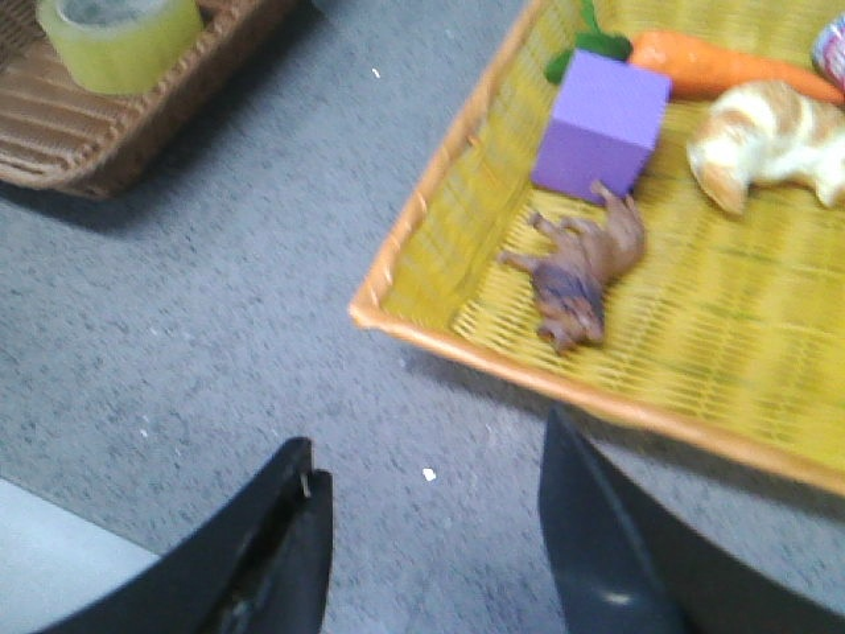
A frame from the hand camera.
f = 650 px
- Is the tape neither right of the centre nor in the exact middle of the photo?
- Yes
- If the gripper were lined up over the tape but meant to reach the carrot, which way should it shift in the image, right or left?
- Right
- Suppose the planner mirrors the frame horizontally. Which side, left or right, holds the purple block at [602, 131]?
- Left
